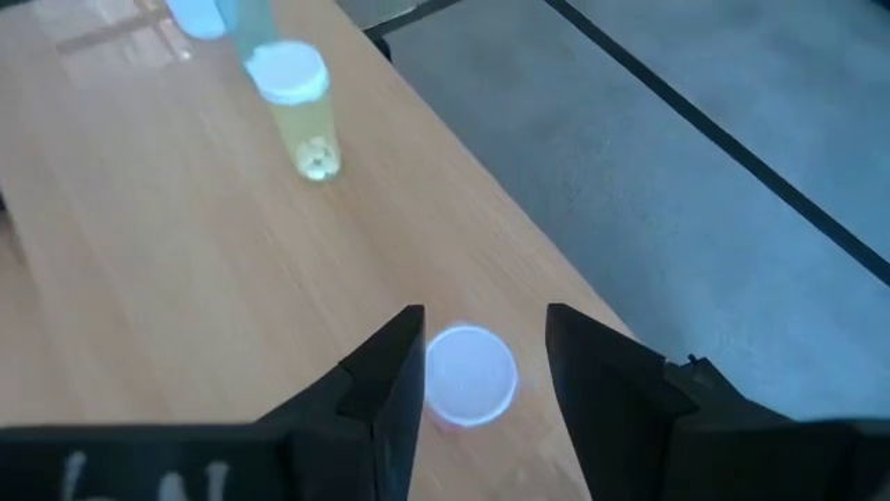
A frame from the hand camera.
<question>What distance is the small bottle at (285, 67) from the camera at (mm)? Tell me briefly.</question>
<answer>Depth: 171 millimeters.</answer>
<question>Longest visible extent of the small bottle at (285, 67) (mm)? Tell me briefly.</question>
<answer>around 64 millimeters</answer>
